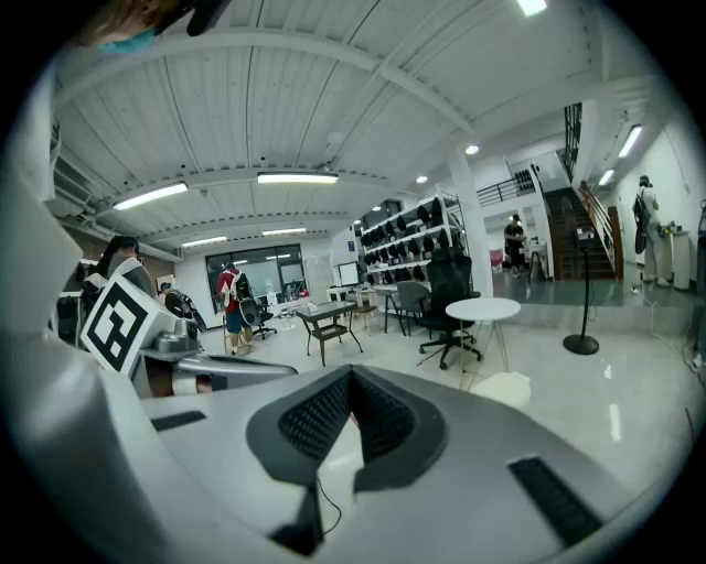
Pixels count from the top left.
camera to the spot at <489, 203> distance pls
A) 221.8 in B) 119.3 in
A)
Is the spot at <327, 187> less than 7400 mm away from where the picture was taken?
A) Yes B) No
A)
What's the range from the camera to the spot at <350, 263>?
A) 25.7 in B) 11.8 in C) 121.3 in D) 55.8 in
C)
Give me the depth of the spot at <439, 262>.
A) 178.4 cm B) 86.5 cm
A)
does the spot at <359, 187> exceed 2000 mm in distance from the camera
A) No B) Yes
B)
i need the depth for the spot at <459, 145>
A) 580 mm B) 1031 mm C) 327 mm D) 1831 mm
D)
